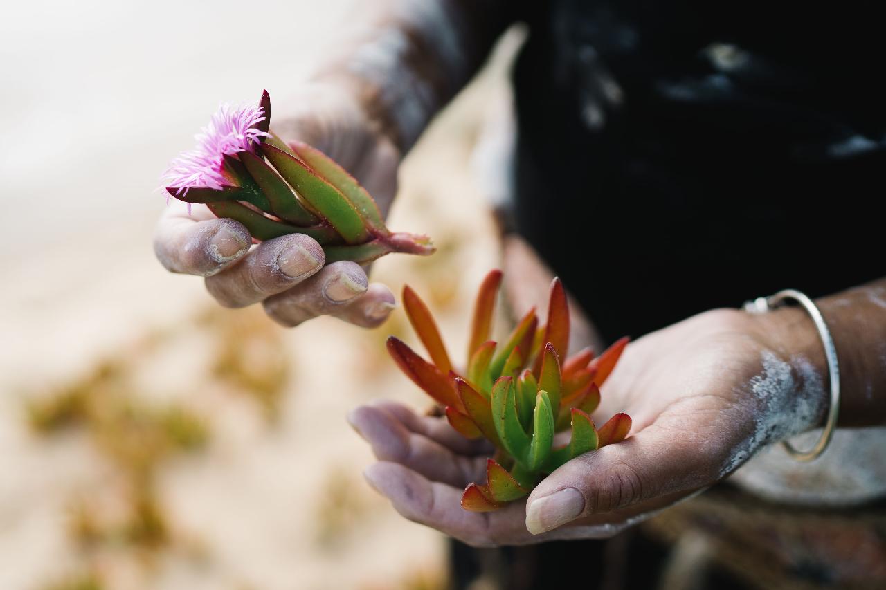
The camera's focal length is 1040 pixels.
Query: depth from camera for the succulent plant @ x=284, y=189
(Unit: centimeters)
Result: around 37.0 centimeters
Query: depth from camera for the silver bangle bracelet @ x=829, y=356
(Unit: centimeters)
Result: around 39.3 centimeters
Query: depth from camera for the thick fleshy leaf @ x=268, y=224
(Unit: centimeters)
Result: around 37.4 centimeters
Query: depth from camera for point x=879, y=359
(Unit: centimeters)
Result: around 39.0 centimeters
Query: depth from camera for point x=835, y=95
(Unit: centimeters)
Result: around 42.8 centimeters
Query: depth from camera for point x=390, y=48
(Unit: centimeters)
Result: around 53.2 centimeters
